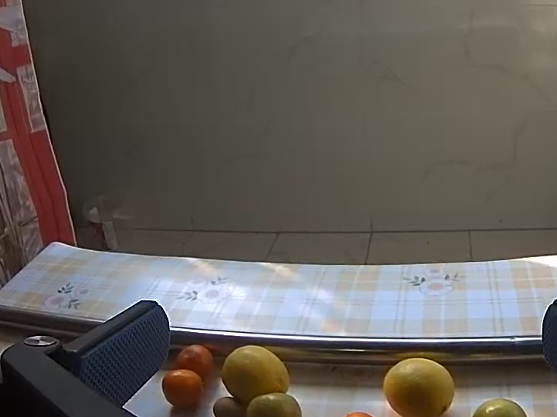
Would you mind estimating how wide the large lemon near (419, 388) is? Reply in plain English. 5.6 centimeters or so.
